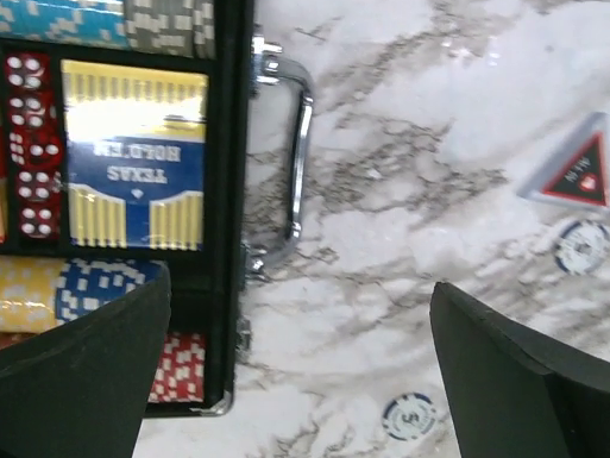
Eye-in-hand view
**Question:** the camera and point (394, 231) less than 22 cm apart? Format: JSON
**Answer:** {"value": false}

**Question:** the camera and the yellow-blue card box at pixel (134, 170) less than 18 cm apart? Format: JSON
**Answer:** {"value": false}

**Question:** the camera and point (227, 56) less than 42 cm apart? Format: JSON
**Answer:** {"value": true}

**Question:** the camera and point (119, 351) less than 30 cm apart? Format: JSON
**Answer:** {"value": true}

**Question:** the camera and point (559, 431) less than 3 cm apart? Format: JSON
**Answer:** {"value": false}

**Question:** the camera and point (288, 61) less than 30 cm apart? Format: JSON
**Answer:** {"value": true}

